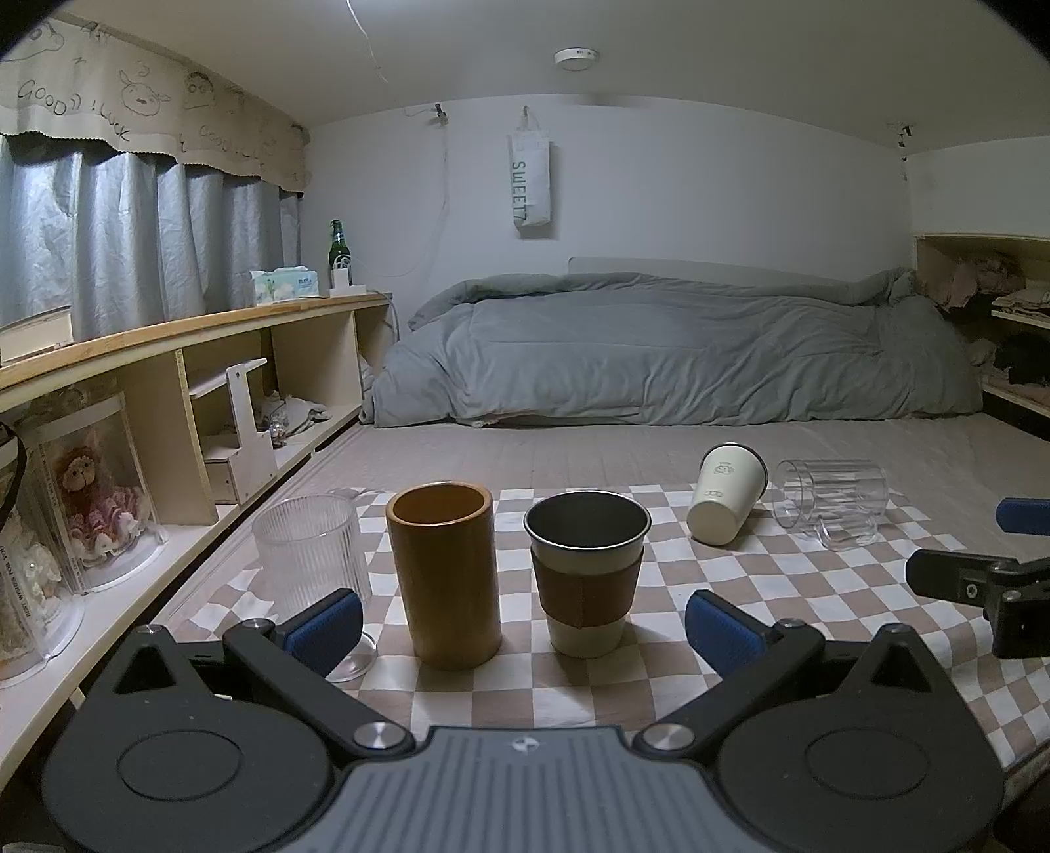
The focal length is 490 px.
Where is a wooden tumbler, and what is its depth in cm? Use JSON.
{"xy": [443, 537], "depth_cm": 29.1}
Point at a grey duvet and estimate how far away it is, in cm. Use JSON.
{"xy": [629, 348], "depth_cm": 115.8}
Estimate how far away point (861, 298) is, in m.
1.336
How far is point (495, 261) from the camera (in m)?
1.408
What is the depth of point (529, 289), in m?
1.340
